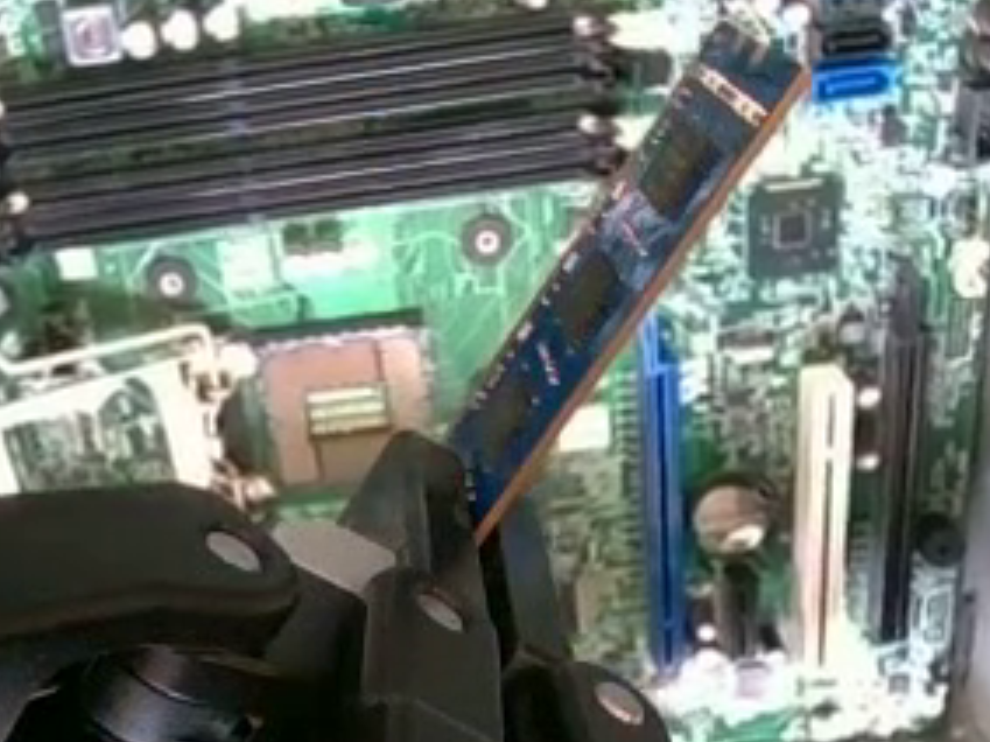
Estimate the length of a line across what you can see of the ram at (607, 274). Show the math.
Real size ≈ 5.4 cm
Edges: (468, 473), (764, 52)
Apparent size = √((764 − 468)² + (473 − 52)²) = 515 px
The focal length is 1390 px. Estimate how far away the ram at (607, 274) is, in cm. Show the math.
Distance from the camera = focal length × real size / apparent size = 1390 × 5.4 / 515 = 14.6 cm
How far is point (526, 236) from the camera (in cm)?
32.4
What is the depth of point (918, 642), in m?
0.387
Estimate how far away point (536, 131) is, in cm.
30.6
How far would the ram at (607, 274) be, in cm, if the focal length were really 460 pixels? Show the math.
Distance from the camera = focal length × real size / apparent size = 460 × 5.4 / 515 = 4.8 cm
